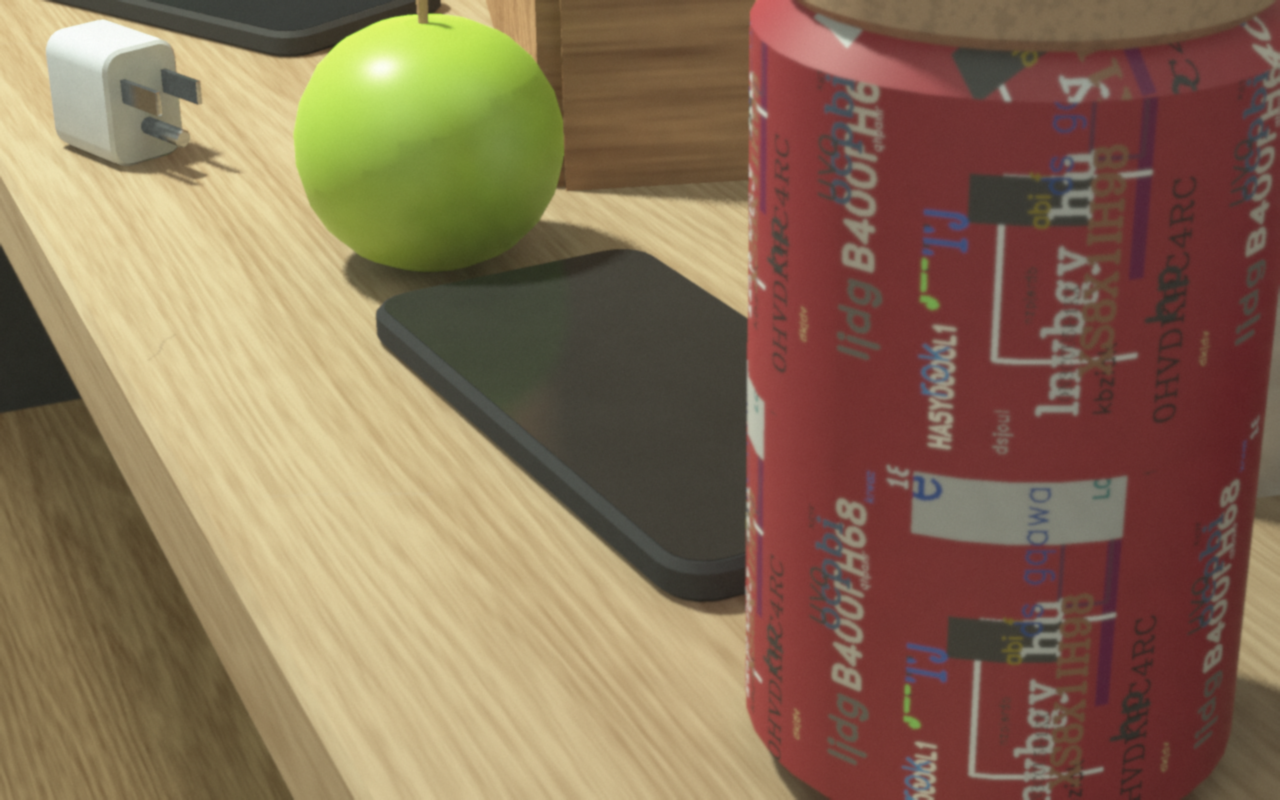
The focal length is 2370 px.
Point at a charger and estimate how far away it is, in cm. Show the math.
Pixel: (118, 92)
Edges: (48, 70), (180, 115)
Size in pixels = √((180 - 48)² + (115 - 70)²) = 139 px
Actual size ≈ 3.7 cm
Distance from the camera = focal length × actual size / size in pixels = 2370 × 3.7 / 139 = 63.1 cm
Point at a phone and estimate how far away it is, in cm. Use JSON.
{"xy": [604, 400], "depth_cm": 47.8}
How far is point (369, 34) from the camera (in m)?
0.545
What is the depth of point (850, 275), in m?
0.319
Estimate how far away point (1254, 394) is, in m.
0.335
